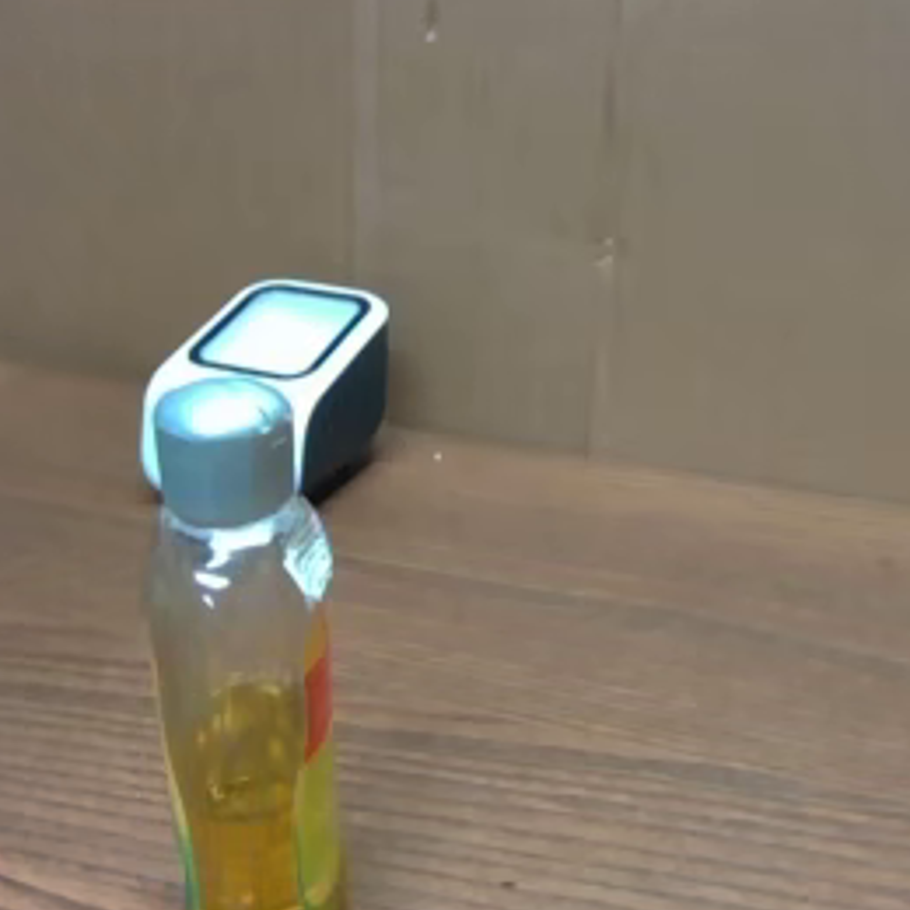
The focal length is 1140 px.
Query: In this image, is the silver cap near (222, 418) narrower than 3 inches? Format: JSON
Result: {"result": true}
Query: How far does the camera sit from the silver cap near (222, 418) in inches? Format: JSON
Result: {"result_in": 10.0}
